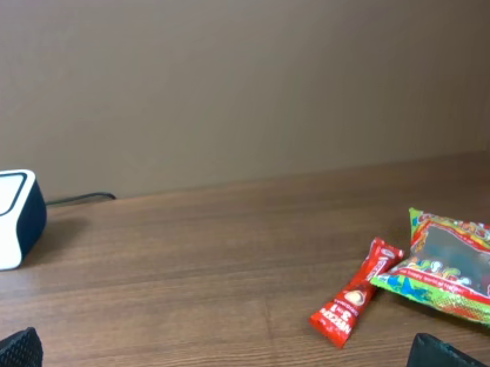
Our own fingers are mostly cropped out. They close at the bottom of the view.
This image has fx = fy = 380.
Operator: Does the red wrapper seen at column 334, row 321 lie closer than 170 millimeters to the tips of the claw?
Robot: no
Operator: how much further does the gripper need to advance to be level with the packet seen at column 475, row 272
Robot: 214 millimeters
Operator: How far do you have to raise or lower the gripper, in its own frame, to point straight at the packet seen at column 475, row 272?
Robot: 119 millimeters down
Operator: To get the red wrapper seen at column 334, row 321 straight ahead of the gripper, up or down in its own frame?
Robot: down
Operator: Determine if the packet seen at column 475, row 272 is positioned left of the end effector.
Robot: no
